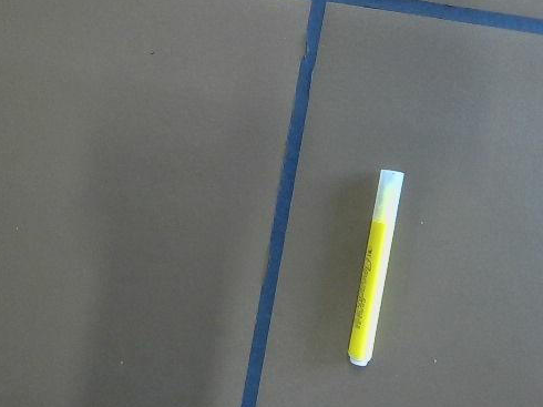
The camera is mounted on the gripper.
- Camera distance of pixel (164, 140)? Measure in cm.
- 36.1 cm
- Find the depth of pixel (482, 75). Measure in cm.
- 34.6 cm
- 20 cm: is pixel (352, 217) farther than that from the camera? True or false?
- true
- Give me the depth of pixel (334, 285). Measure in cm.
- 35.7 cm
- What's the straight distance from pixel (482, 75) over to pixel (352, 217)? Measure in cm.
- 13.1 cm
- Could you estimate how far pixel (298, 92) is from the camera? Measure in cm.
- 35.4 cm
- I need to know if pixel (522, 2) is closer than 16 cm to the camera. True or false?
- false
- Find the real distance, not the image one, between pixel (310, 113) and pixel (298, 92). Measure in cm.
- 1.7 cm
